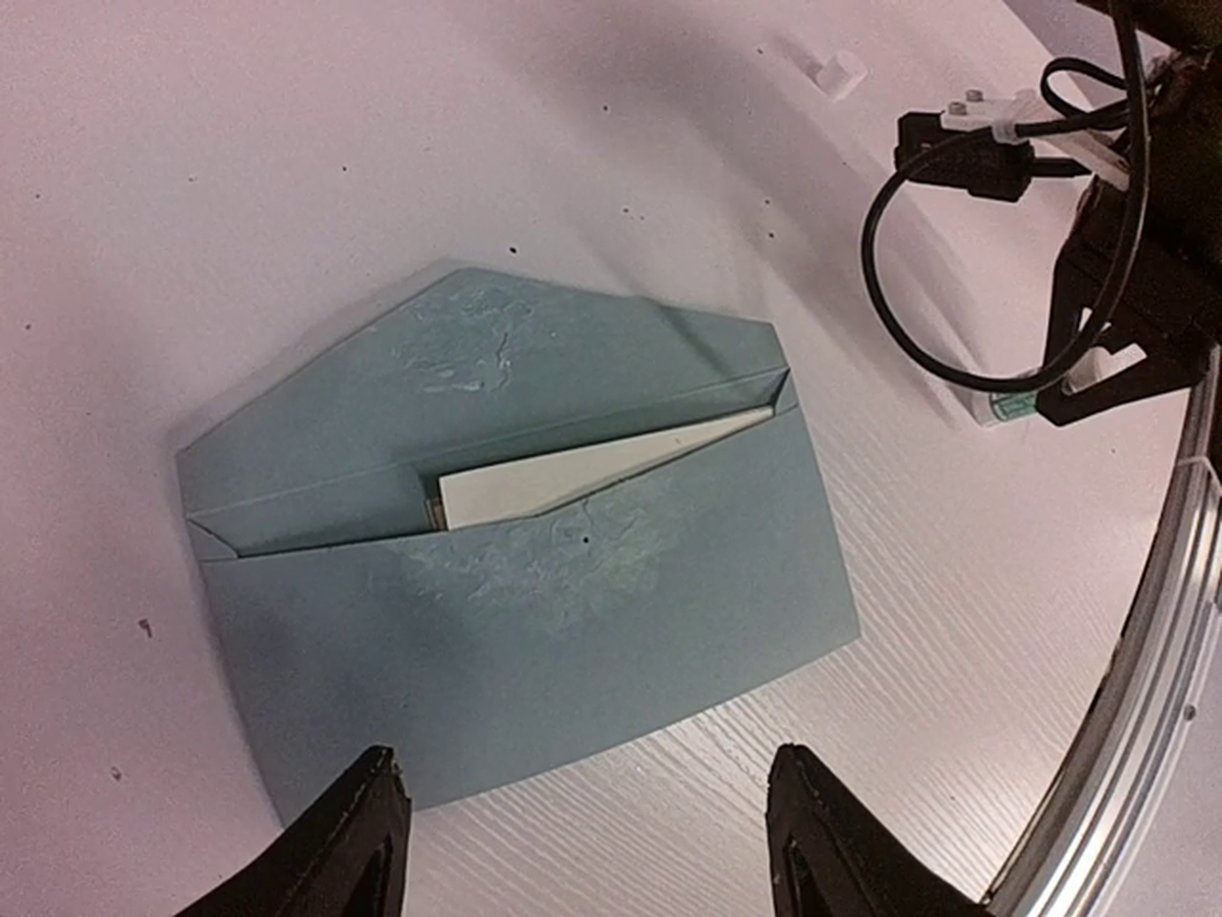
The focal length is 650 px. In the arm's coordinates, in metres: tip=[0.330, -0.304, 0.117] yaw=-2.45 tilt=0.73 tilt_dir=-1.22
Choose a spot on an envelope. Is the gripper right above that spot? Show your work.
Envelope: pixel (503, 650)
Where the gripper would land: (494, 689)
Gap right in the image ≈ 0.003 m
Gap up in the image ≈ 0.013 m
Image right, in the arm's axes = (cos(yaw), sin(yaw)) = (cos(-2.45), sin(-2.45)) = (-0.770, -0.638)
Image up, in the arm's axes = (-sin(yaw), cos(yaw)) = (0.638, -0.770)
Move = gap right × image right + gap up × image up = 0.003 × (-0.770, -0.638) + 0.013 × (0.638, -0.770) = (0.006, -0.012) m
Target = tip + move = (0.330, -0.304) + (0.006, -0.012) = (0.336, -0.316) m
Distance to move = √(0.006² + (-0.012)²) = 0.013 m
Lined up (within 0.02 m)? 0.013 < 0.02, so yes
